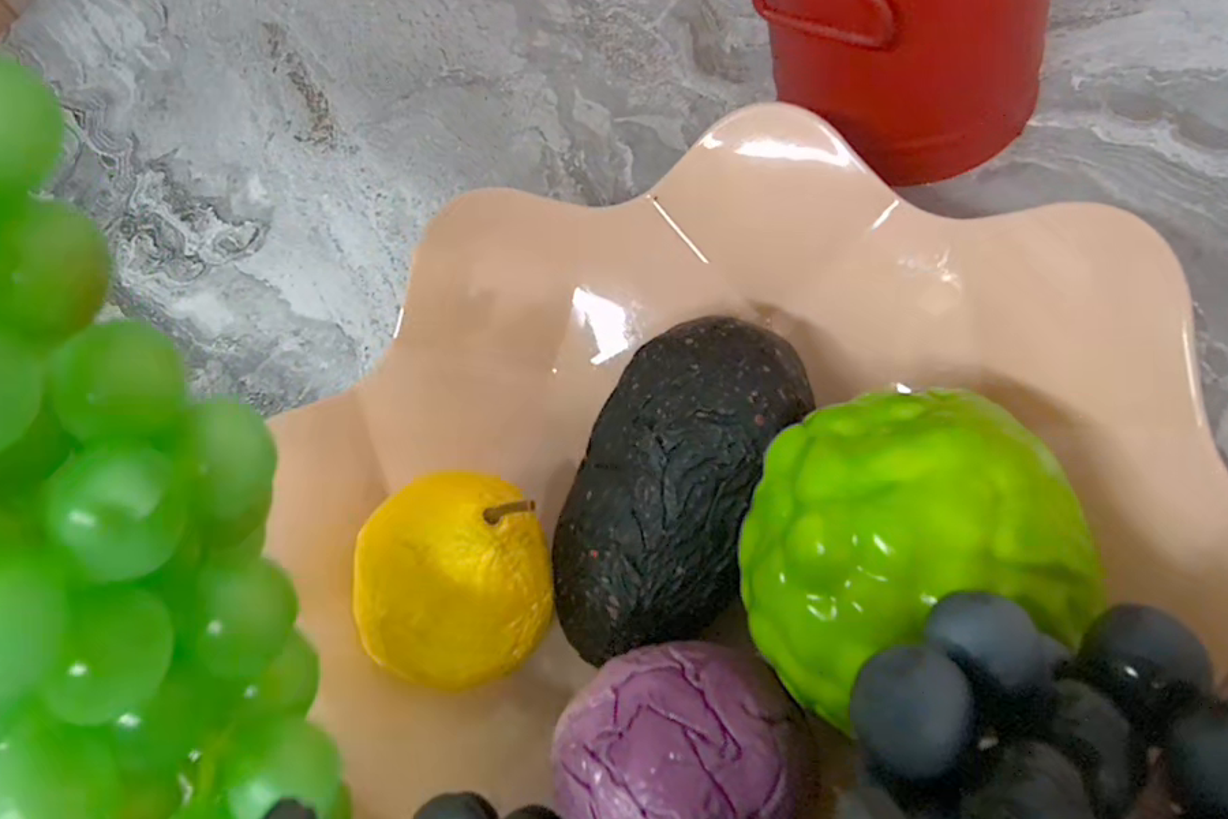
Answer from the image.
To head to the yellow fruit at column 455, row 557, should the shallow salmon-pink scalloped fruit bowl at column 1018, row 307 move down or up in the image?
down

To head to the small purple ball at column 681, row 739, should the yellow fruit at column 455, row 557 move down or up in the image?
down

To put the small purple ball at column 681, row 739 where the yellow fruit at column 455, row 557 is, should it go right or left in the photo?
left

Against the shallow salmon-pink scalloped fruit bowl at column 1018, row 307, is the small purple ball at column 681, row 739 positioned right or left in this shot?
left

width of the yellow fruit at column 455, row 557 less than 2 centimetres? Reply YES or NO.
NO

